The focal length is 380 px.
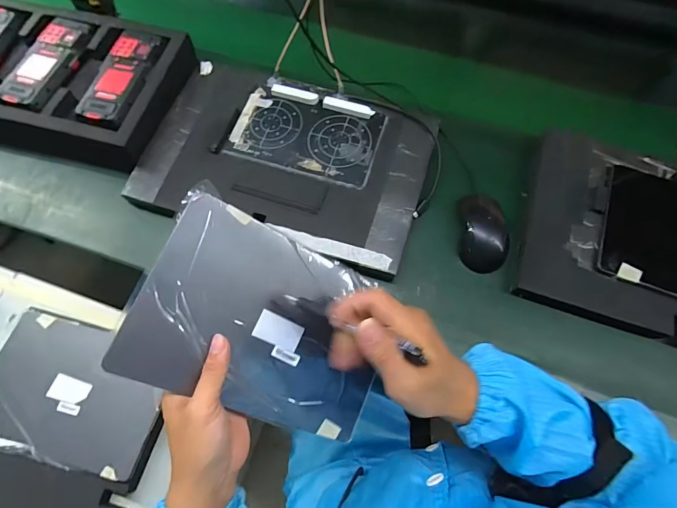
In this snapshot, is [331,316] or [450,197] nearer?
[331,316]

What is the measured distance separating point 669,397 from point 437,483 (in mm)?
336

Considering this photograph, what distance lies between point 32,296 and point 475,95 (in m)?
0.81

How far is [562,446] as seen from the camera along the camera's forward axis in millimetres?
317

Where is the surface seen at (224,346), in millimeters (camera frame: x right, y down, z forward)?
(-100, 82, 333)

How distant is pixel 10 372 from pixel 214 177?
15.51 inches

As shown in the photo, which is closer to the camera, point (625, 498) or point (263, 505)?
point (625, 498)

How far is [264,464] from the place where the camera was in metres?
0.98

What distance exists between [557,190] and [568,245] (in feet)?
0.27

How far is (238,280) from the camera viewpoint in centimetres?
35.5

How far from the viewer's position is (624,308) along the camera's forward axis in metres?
0.47

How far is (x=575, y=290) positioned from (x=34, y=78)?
800 mm

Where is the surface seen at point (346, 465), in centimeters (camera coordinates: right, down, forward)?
(1.2, 30.3, 54.3)

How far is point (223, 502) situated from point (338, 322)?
0.605 feet

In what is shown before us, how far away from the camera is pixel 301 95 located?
564 millimetres

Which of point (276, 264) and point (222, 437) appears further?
point (276, 264)

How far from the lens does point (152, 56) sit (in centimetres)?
55.4

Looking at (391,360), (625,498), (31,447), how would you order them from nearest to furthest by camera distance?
(391,360), (625,498), (31,447)

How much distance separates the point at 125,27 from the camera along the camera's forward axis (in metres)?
0.57

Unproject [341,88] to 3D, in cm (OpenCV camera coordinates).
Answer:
(0.4, -24.5, 56.0)

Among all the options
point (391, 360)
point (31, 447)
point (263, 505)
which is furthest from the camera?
point (263, 505)

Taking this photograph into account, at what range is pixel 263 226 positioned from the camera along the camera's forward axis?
367 mm

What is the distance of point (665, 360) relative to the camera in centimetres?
46.8
